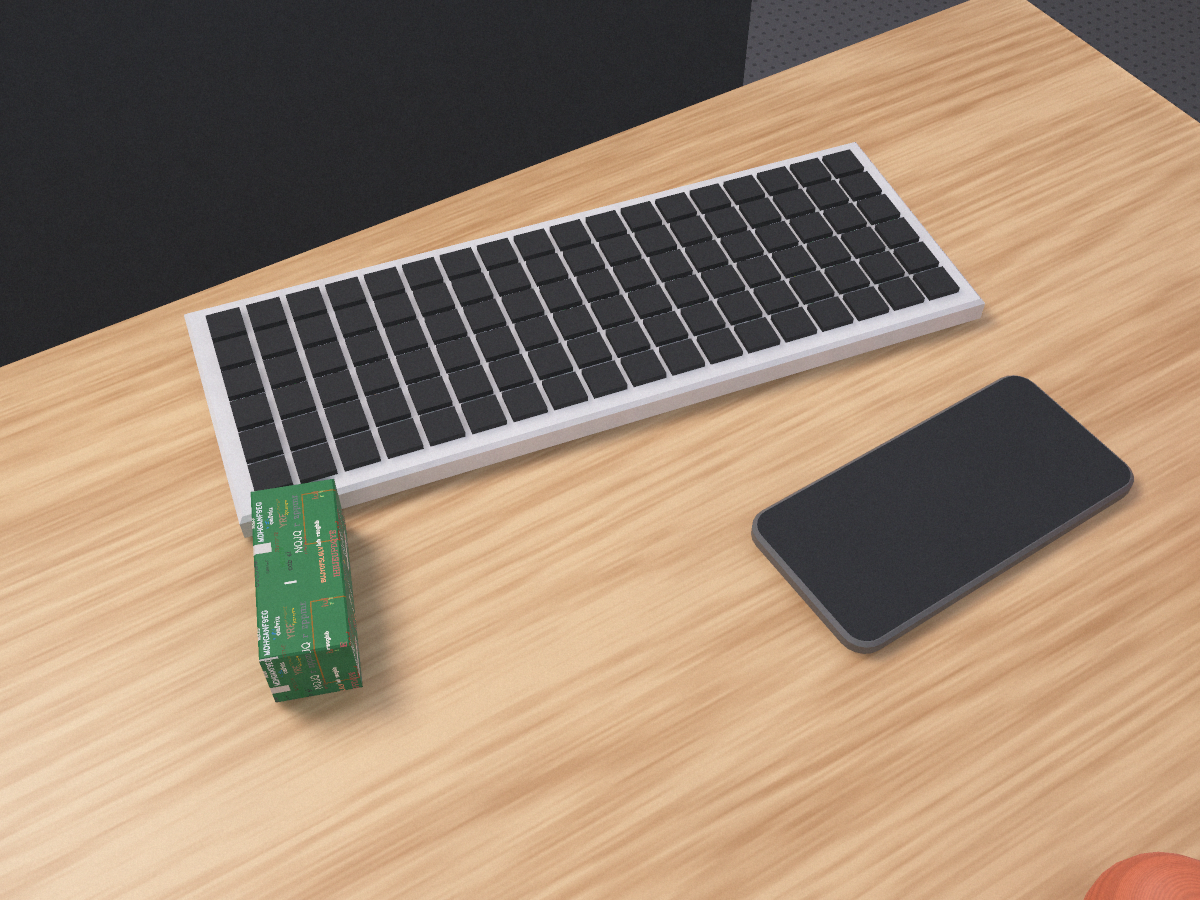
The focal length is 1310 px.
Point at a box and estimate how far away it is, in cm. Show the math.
Position in the image: (304, 591)
Opposite edges: (291, 485), (313, 695)
Size in pixels = √((313 - 291)² + (695 - 485)²) = 211 px
True size ≈ 8.5 cm
Depth = focal length · true size / size in pixels = 1310 · 8.5 / 211 = 52.8 cm
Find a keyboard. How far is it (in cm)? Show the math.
Position in the image: (567, 327)
Opposite edges: (214, 426), (915, 217)
Size in pixels = √((915 - 214)² + (426 - 217)²) = 731 px
True size ≈ 35.5 cm
Depth = focal length · true size / size in pixels = 1310 · 35.5 / 731 = 63.6 cm
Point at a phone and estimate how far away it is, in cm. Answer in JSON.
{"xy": [938, 511], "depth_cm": 55.3}
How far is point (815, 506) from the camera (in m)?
0.55
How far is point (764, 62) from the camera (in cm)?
219.8
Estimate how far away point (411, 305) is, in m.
0.62
